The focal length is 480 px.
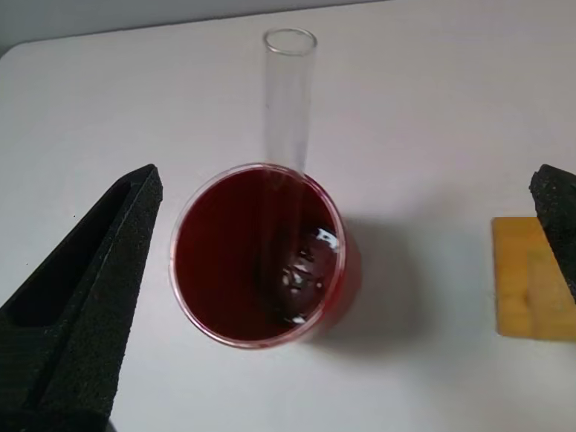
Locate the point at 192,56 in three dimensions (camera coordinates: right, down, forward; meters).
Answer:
(-0.072, -0.122, 0.364)

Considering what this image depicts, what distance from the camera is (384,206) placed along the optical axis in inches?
11.71

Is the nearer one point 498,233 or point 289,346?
point 498,233

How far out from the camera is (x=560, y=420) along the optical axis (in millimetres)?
245

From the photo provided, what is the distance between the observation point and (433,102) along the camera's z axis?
304 millimetres

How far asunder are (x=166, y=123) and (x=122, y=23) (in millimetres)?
96

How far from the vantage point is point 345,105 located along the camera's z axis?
32.0 cm

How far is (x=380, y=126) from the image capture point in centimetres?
31.0

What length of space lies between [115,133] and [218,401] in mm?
208

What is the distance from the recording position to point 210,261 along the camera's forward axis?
0.25m

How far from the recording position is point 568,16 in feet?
0.96

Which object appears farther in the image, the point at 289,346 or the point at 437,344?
the point at 289,346

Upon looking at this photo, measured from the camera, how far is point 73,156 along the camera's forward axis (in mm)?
371

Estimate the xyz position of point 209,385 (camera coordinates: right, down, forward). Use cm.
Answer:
(-4.7, 10.4, 30.0)

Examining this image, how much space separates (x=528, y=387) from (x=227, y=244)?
17.8 centimetres

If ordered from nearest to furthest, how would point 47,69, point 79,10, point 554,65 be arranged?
point 554,65, point 79,10, point 47,69

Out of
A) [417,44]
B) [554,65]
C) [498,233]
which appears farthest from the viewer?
[417,44]

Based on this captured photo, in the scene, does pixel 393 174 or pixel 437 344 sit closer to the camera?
pixel 437 344

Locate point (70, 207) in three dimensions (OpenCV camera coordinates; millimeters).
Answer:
(-160, -6, 360)

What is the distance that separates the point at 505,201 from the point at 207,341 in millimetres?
201

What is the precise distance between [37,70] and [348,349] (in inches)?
13.35

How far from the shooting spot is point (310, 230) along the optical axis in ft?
0.97

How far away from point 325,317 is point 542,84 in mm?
203
